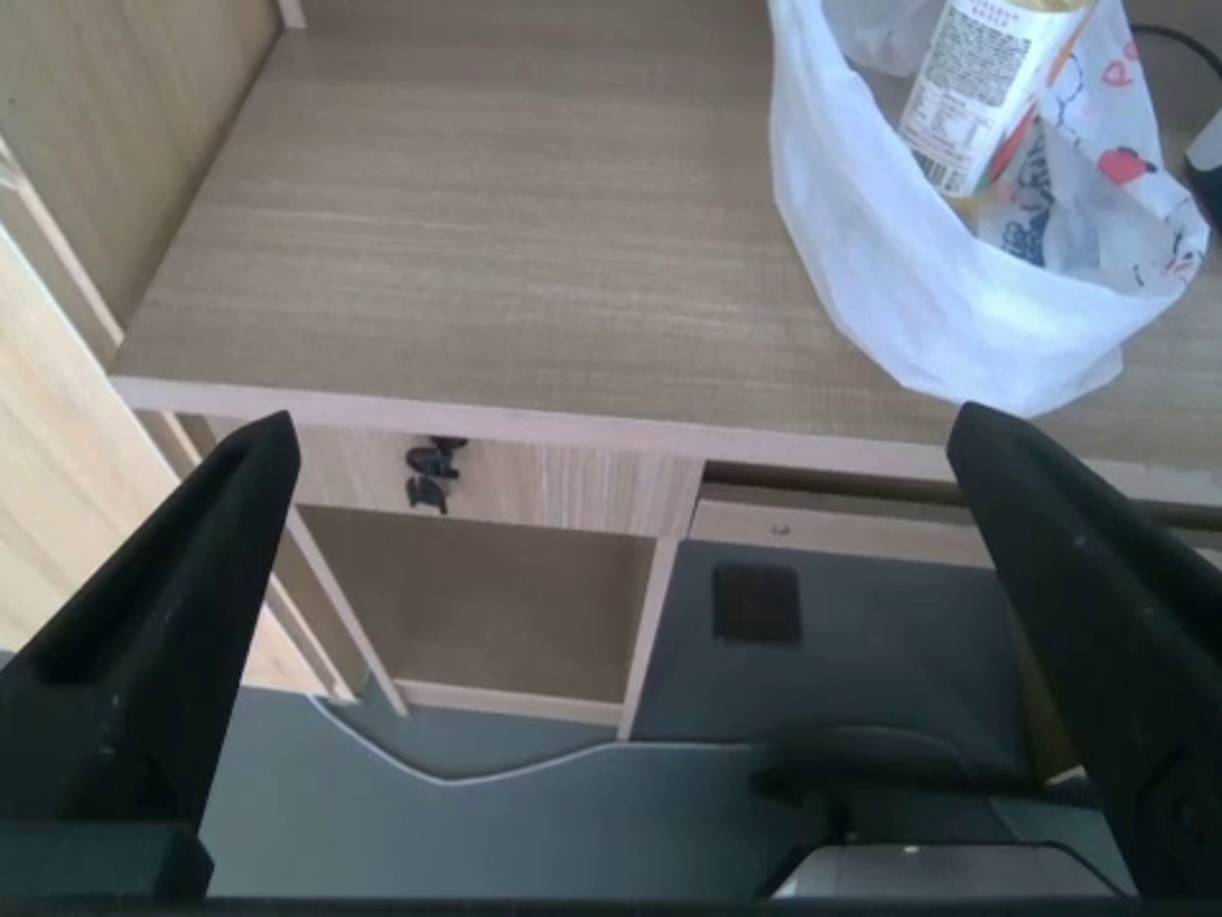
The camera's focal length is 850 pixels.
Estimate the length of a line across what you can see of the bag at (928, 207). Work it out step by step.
True size ≈ 20.4 cm
Endpoints: (780, 207), (1195, 207)
Size in pixels = 1195 - 780 = 415 px
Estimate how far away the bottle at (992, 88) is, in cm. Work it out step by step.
True size ≈ 6.3 cm
Endpoints: (929, 54), (1034, 111)
Size in pixels = √((1034 - 929)² + (111 - 54)²) = 119 px
Distance from the camera = focal length · true size / size in pixels = 850 · 6.3 / 119 = 45.0 cm
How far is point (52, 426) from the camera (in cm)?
54.9
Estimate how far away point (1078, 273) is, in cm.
45.7
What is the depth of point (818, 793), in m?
1.022
